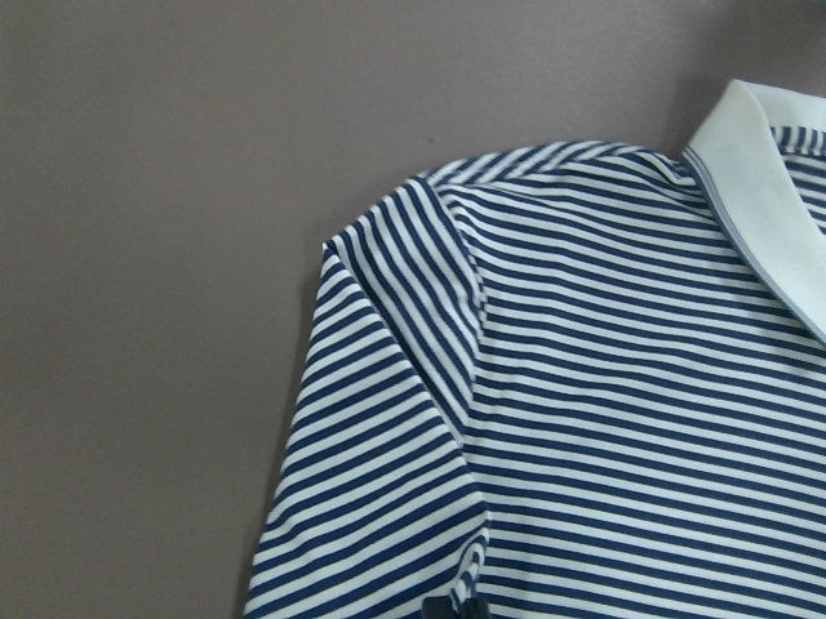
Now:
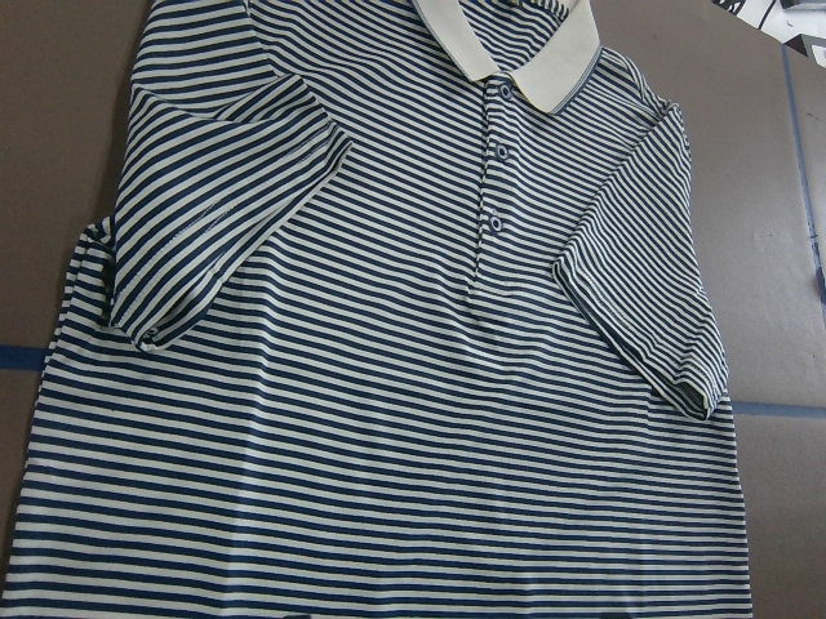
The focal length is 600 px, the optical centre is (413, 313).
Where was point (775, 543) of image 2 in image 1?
out of view
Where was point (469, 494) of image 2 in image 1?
out of view
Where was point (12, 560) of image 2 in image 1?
out of view
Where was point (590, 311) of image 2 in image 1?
out of view
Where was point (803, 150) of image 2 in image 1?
out of view
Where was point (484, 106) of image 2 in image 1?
out of view
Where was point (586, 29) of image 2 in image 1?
out of view
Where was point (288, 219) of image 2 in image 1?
out of view
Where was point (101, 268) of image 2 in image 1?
out of view
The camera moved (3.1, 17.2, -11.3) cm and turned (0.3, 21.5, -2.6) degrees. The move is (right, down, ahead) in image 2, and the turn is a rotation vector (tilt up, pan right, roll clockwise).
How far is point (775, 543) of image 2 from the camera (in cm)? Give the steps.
Same point in image 1: out of view, so can't triangulate
Depth by eye ≈ 46.6 cm
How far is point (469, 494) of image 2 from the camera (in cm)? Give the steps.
Same point in image 1: out of view, so can't triangulate
Depth by eye ≈ 33.7 cm
